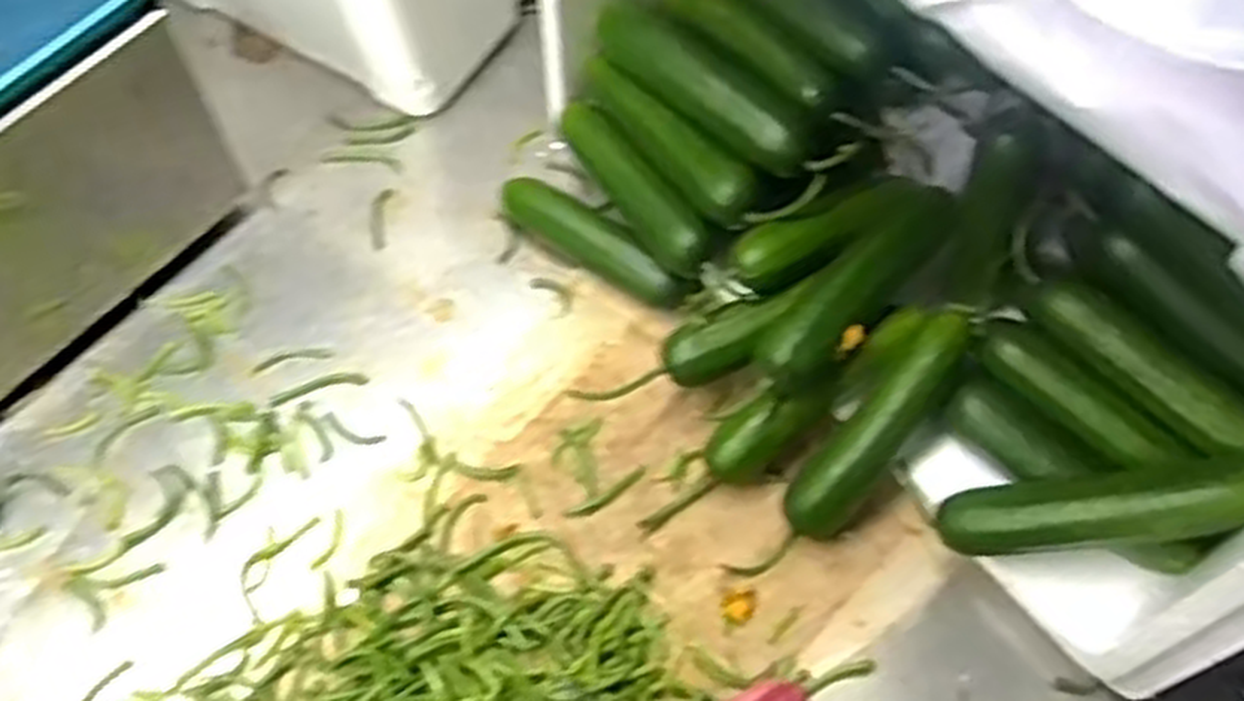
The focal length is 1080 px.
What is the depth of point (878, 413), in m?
0.506
